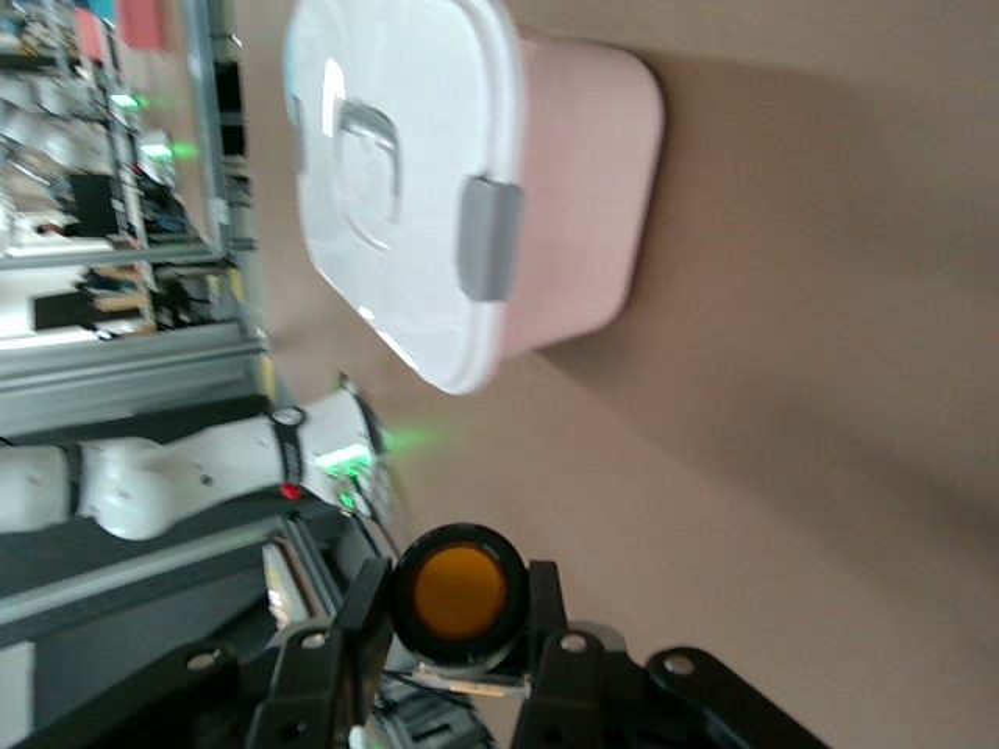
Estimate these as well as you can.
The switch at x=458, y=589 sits 14.1 cm from the camera.
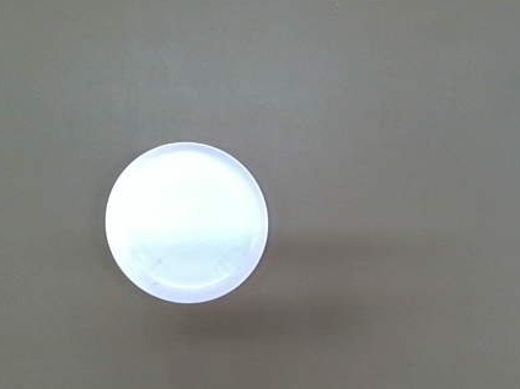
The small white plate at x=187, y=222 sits 55.2 cm from the camera.
